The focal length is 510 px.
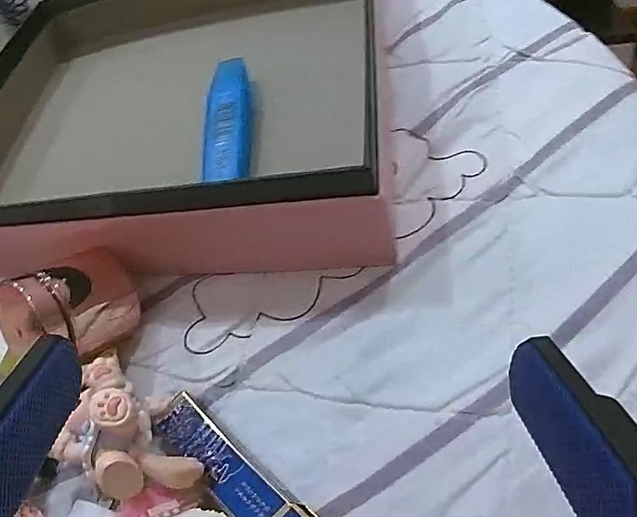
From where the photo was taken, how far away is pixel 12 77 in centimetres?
32.9

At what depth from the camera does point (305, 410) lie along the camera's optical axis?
191 millimetres

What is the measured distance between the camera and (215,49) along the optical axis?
1.092ft

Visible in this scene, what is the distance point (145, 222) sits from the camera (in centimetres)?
20.5

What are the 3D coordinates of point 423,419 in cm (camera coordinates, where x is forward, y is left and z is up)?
(17.8, -3.8, -5.9)

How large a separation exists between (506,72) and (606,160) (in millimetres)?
80

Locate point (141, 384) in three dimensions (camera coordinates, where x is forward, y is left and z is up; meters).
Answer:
(0.213, 0.077, -0.057)

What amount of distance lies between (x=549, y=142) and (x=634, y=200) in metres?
0.051

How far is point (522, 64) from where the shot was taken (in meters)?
0.260

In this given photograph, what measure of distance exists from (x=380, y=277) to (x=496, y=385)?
67 millimetres

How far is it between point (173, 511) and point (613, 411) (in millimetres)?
144

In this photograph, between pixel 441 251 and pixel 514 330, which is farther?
pixel 441 251

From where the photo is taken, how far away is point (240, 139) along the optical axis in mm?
256

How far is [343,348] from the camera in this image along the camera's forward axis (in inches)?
7.93

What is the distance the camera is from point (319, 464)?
0.178m

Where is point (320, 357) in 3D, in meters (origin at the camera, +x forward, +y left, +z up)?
(0.201, -0.001, -0.039)

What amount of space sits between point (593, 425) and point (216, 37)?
0.346 metres

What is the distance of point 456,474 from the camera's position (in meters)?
0.165

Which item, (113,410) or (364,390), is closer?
(113,410)

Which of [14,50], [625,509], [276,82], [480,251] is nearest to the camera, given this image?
[625,509]

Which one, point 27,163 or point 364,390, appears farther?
point 27,163

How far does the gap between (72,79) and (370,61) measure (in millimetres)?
279

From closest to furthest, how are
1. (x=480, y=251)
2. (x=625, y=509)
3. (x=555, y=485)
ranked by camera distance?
1. (x=625, y=509)
2. (x=555, y=485)
3. (x=480, y=251)
